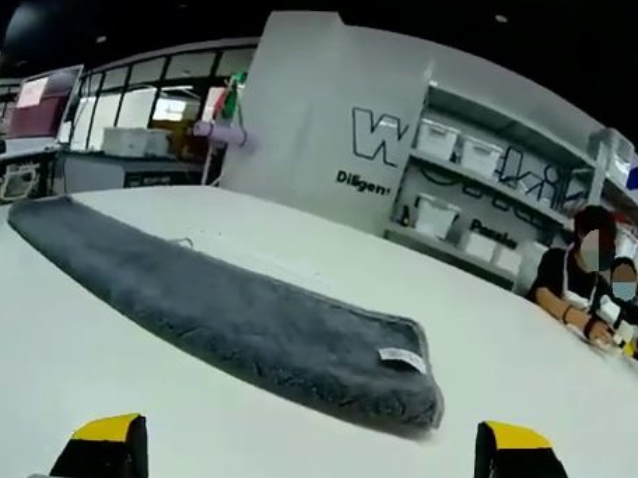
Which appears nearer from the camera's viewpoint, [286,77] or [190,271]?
[190,271]

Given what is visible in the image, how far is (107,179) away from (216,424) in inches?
99.12

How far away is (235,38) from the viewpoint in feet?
10.73

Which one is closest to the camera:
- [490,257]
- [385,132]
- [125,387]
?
[125,387]

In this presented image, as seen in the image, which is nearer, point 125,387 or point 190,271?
point 125,387

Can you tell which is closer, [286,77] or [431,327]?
[431,327]

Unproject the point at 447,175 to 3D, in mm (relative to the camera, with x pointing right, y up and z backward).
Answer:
(1130, 599, -2431)

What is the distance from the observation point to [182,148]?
2.63 m

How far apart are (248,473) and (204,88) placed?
4.43 meters

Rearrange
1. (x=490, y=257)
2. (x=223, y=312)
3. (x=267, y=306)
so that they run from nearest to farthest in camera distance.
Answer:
(x=223, y=312), (x=267, y=306), (x=490, y=257)

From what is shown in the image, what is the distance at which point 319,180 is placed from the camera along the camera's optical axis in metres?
2.75

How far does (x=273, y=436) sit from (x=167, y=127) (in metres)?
3.29

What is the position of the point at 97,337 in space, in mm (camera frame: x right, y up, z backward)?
(-183, -73, -184)

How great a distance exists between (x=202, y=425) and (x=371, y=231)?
2606 millimetres

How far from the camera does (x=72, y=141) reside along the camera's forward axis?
4527 millimetres

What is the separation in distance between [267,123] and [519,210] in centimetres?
247.0

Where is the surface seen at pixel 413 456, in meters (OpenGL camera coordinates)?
(0.071, -0.151, -0.161)

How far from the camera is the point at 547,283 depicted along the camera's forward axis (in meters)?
0.98

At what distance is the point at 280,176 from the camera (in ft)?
9.08

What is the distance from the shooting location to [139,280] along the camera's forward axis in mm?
270

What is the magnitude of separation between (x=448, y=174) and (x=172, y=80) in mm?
4080

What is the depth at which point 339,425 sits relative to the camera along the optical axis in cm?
17.9

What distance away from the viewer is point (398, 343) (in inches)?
11.45
